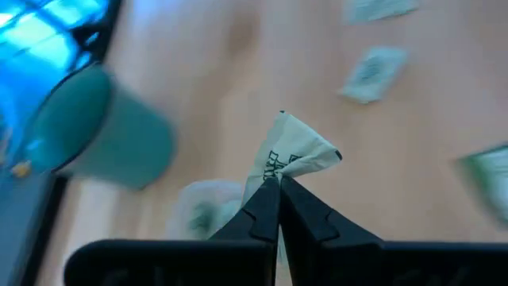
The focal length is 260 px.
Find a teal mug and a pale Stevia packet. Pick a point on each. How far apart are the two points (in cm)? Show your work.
Teal mug: pixel (98, 136), depth ≈ 21.1 cm
Pale Stevia packet: pixel (378, 68), depth ≈ 22.9 cm
Offset across the image ≈ 24.8 cm
Depth offset = 22.9 − 21.1 = 1.8 cm
Distance = √(offset across the image² + depth offset²) = √(24.8² + 1.8²) = 24.9 cm
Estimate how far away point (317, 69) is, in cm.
25.9
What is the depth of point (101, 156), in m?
0.223
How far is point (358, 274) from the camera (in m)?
0.044
